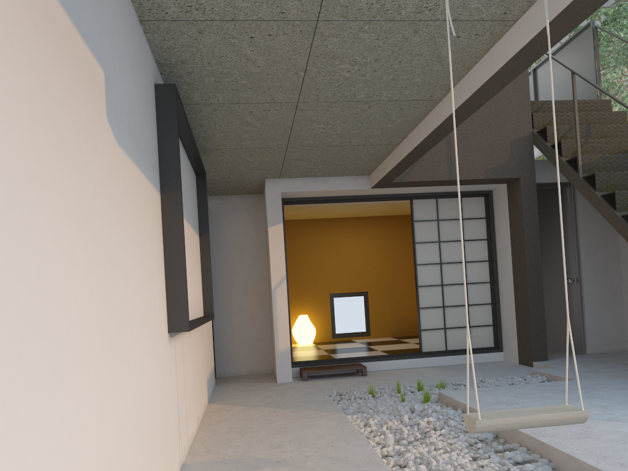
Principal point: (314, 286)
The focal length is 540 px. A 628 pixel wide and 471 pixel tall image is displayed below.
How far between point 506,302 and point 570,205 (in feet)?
4.46

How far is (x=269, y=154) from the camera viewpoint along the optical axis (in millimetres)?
4819

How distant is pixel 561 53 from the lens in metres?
7.17

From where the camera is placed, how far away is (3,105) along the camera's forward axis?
3.23ft

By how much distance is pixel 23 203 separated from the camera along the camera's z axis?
1.05 metres

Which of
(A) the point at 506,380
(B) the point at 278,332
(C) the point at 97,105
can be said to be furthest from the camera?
(B) the point at 278,332

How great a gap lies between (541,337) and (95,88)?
5313 mm

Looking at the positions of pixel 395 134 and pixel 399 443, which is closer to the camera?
pixel 399 443

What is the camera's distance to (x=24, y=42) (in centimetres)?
110

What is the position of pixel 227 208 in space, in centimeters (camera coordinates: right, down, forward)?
(-104, -95, 656)

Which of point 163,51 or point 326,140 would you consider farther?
point 326,140

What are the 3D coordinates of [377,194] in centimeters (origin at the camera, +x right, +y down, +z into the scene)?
(74, -107, 628)

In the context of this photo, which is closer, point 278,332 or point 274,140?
point 274,140

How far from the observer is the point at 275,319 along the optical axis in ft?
19.0

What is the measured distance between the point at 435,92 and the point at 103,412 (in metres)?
2.96

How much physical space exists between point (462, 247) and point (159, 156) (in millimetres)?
1606

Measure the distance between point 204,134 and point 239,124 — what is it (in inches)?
13.9

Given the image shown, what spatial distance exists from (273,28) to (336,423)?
2.52m

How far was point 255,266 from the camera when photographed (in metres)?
6.58

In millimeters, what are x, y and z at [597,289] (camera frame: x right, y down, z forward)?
(3258, 28, 6218)

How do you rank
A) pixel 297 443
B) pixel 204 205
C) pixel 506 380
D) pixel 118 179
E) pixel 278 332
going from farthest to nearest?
pixel 278 332 → pixel 506 380 → pixel 204 205 → pixel 297 443 → pixel 118 179

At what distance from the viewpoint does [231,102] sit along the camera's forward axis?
350 centimetres

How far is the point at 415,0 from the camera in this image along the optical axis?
7.92 ft
